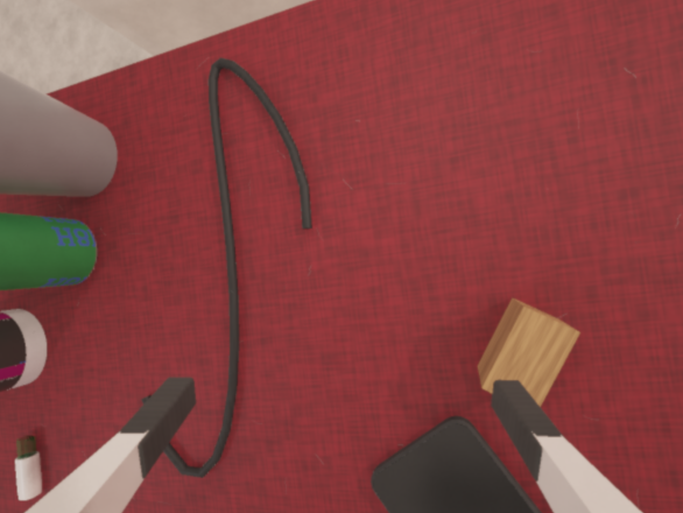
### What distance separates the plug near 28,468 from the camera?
~30.7 cm

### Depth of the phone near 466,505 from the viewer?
~20.3 cm

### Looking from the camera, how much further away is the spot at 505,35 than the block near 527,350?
~3.6 cm

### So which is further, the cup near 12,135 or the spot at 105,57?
the spot at 105,57

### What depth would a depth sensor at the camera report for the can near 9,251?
~23.7 cm

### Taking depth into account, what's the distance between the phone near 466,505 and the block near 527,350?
~10.5 cm

